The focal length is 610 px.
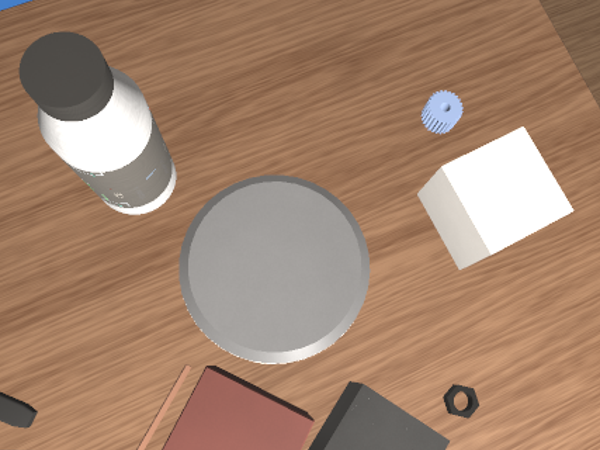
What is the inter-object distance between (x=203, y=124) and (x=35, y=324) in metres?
0.143

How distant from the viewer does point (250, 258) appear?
23.2 cm

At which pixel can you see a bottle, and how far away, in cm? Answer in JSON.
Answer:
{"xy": [97, 123], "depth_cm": 24.1}

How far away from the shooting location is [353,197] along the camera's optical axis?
354mm

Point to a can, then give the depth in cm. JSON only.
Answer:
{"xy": [274, 269], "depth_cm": 23.1}

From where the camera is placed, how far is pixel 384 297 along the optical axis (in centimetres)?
34.2

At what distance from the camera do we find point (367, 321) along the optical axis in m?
0.339

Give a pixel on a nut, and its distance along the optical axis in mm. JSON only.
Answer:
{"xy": [471, 401], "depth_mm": 326}

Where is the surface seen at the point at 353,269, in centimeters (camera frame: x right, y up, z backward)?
(2.1, -1.7, -23.3)

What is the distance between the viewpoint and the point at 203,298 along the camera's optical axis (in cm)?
22.7

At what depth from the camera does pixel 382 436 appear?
279mm

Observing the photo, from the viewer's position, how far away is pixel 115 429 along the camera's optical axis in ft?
1.047

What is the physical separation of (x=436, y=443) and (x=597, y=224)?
17.5cm

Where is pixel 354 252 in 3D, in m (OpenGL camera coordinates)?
(0.021, -0.011, -0.235)

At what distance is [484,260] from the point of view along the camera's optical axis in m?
0.350
